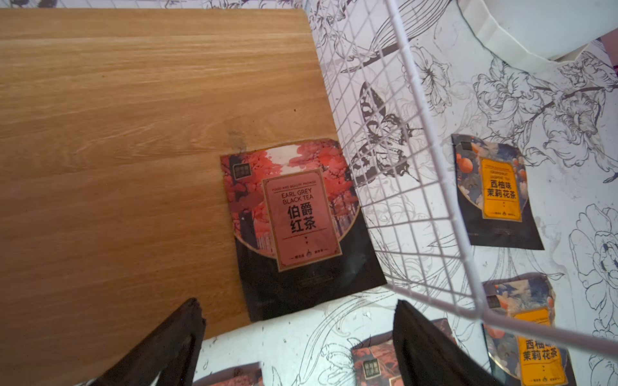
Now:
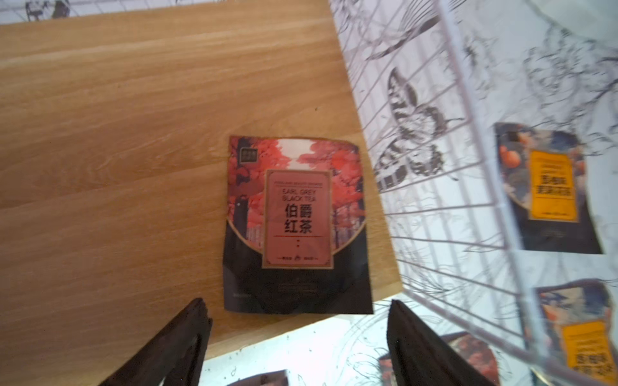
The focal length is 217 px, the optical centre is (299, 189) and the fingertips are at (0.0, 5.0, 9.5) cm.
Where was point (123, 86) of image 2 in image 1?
[107, 76]
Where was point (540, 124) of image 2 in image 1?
[488, 137]
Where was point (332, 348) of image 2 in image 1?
[307, 339]
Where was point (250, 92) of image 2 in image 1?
[234, 91]
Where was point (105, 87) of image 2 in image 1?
[89, 75]
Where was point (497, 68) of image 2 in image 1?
[451, 88]
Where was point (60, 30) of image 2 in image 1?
[46, 19]
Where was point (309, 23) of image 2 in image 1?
[290, 36]
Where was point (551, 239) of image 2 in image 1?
[501, 236]
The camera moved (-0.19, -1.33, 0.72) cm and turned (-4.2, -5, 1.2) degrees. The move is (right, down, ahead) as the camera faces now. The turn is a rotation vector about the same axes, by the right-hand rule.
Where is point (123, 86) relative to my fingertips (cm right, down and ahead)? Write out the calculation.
Same point in image 1: (107, 76)
Lens distortion: small
Without the rotation = (107, 76) rotated by (4.2, 5, -1.2) degrees = (129, 68)
Shift in y = 68 - 86 = -18 px
Pixels from centre = 68 - 189 = -121 px
Depth = (focal length × move down - pixels from centre × move ahead) / shift = (217 × (-1.33) - (-121) × 0.72) / (-18) = (-288.61 - (-87.12)) / (-18) = -201.49 / (-18) = 11.2 cm
Right of the camera ≈ -9.1 cm
Down from the camera ≈ -5.0 cm
From the fingertips = (right, down, depth) - fingertips = (-9.1, -5.0, 11.2) - (0.0, 5.0, 9.5) = (-9.1, -10.0, 1.7) cm
If I closed now, would that point be between the fingertips? no
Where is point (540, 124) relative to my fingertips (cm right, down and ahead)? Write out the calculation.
Same point in image 1: (488, 137)
Lens distortion: small
Without the rotation = (488, 137) rotated by (4.2, 5, -1.2) degrees = (528, 110)
Shift in y = 110 - 124 = -14 px
Pixels from centre = 110 - 189 = -79 px
Depth = (focal length × move down - pixels from centre × move ahead) / shift = (217 × (-1.33) - (-79) × 0.72) / (-14) = (-288.61 - (-56.88)) / (-14) = -231.73 / (-14) = 16.6 cm
Right of the camera ≈ 18.5 cm
Down from the camera ≈ -4.7 cm
From the fingertips = (right, down, depth) - fingertips = (18.5, -4.7, 16.6) - (0.0, 5.0, 9.5) = (18.5, -9.7, 7.1) cm
If I closed now, would that point be between the fingertips? no
